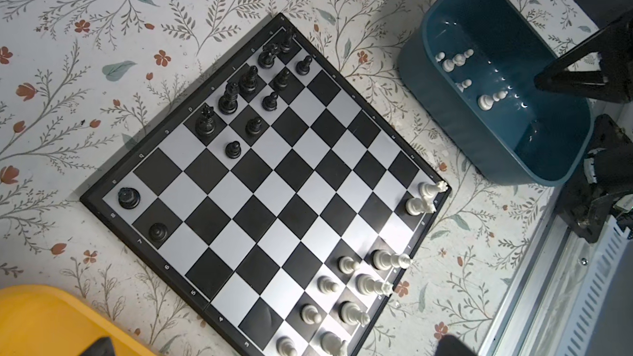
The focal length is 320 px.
Which way, left or right, should the board at column 262, row 216 be dragged across the image to reach the yellow tray at column 3, row 348? left
Is the board at column 262, row 216 narrow enough to go between the gripper's fingers at their full opening of 0.2 meters? Reply YES or NO. NO
Which direction in the image, down or up, should the yellow tray at column 3, row 348 be moved toward the board at column 262, row 216? up
